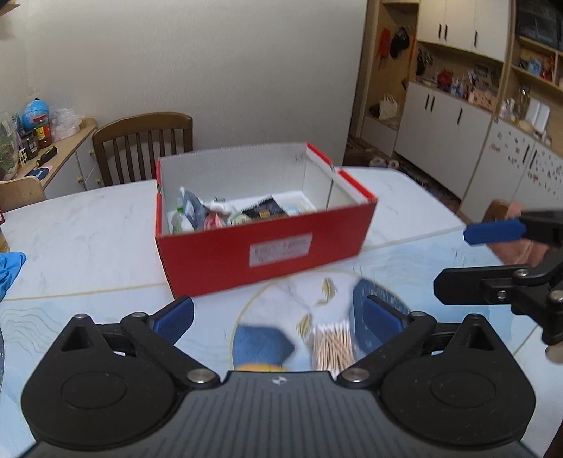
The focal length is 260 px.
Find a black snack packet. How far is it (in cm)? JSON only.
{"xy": [266, 209], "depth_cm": 36.6}
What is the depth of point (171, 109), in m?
1.006
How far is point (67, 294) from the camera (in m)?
0.291
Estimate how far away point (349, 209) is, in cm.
32.0
